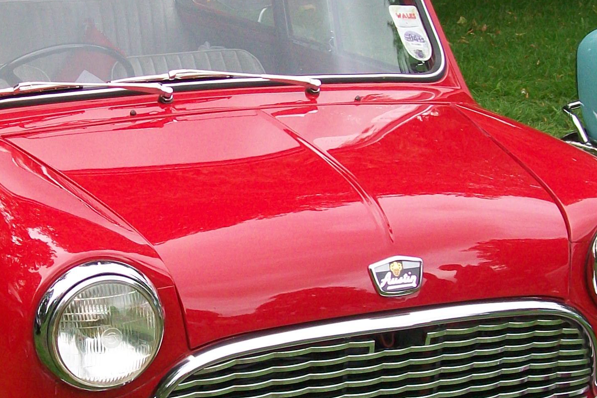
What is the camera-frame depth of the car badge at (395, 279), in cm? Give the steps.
Opposite edges: (369, 271), (422, 271)
Real size across the line of sight: about 8.7 cm
Size in the image = 422 - 369 = 53 px
Focal length: about 1490 px
Depth = focal length * real size / size in the image = 1490 * 8.7 / 53 = 244.6 cm
